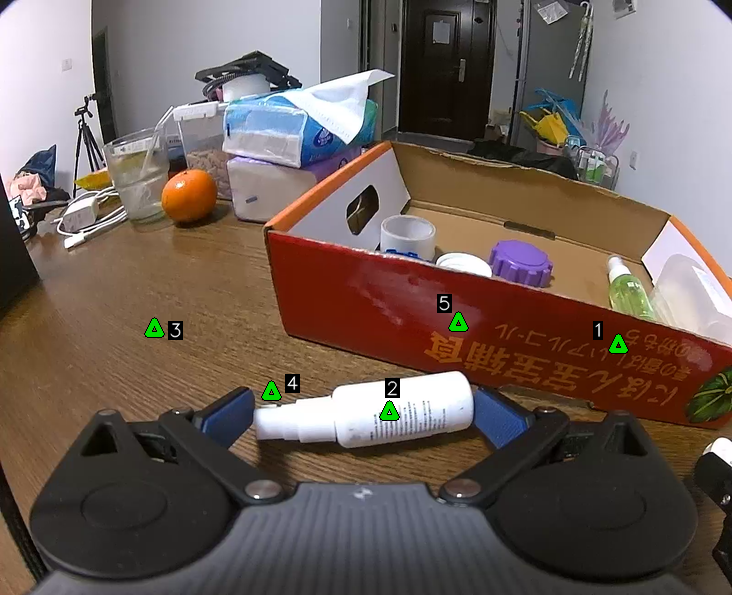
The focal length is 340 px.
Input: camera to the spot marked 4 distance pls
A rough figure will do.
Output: 18 cm
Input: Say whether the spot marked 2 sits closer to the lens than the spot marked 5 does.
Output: yes
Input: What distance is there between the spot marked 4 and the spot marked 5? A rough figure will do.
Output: 10 cm
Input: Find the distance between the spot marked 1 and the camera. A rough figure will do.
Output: 13 cm
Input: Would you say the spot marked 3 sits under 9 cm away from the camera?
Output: no
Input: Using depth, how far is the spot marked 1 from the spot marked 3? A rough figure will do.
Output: 28 cm
